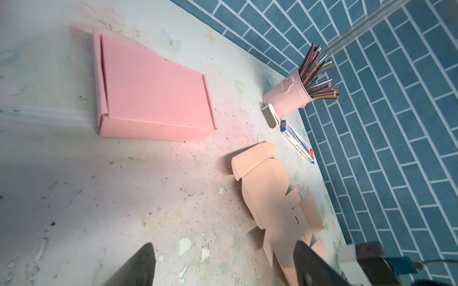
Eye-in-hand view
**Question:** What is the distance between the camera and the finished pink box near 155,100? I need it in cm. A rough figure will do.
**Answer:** 21 centimeters, roughly.

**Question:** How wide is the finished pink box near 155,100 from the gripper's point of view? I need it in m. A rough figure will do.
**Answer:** Looks like 0.16 meters.

